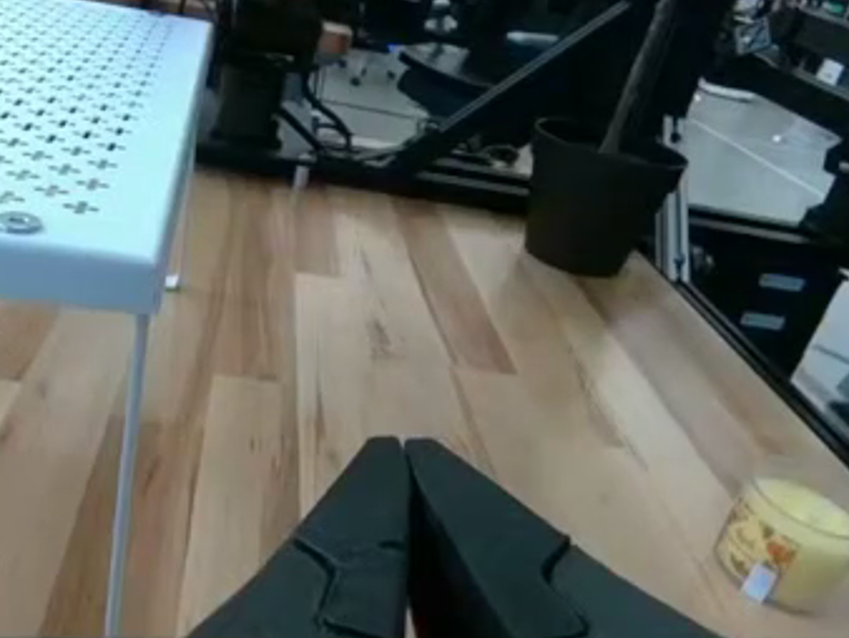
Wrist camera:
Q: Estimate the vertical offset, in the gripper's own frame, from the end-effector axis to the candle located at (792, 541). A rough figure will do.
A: 134 mm down
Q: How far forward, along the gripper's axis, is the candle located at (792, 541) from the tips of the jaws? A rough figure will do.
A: 193 mm
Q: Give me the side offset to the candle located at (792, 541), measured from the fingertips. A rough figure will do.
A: 181 mm to the right
